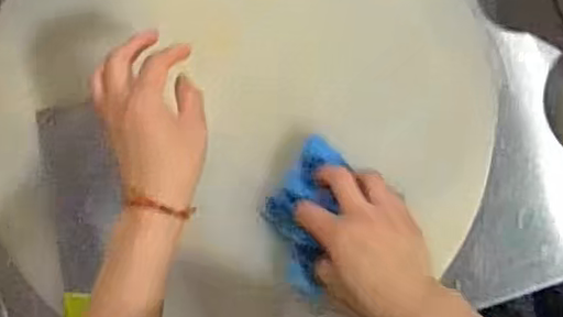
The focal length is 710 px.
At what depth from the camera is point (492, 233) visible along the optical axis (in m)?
0.652

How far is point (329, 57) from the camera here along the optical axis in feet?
2.156

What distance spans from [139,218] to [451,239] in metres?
0.286

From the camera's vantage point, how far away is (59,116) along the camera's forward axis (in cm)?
65.4

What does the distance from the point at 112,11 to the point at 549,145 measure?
1.364 ft

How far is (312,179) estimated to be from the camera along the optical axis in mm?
610

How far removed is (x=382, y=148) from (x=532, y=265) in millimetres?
168

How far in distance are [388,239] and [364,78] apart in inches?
6.56

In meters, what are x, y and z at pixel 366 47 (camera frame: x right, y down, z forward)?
(0.077, -0.101, 0.651)

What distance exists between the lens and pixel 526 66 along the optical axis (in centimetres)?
63.8

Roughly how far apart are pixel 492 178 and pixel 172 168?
301mm

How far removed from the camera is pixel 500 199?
649mm

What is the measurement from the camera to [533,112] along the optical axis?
644mm

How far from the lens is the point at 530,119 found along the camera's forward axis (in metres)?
0.645

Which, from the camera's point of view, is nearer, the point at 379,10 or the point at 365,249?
the point at 365,249

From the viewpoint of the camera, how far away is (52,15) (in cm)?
65.3

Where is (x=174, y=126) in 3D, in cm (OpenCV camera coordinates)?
(-7.7, -2.3, 50.4)

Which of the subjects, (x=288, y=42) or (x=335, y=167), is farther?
(x=288, y=42)

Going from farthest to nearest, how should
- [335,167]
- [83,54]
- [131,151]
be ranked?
[83,54] → [335,167] → [131,151]

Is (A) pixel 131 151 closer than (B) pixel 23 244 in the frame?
Yes

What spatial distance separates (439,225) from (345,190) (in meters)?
0.107

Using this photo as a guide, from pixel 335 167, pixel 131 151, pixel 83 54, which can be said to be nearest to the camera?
pixel 131 151

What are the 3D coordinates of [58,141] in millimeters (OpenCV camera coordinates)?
(-210, -16, 654)
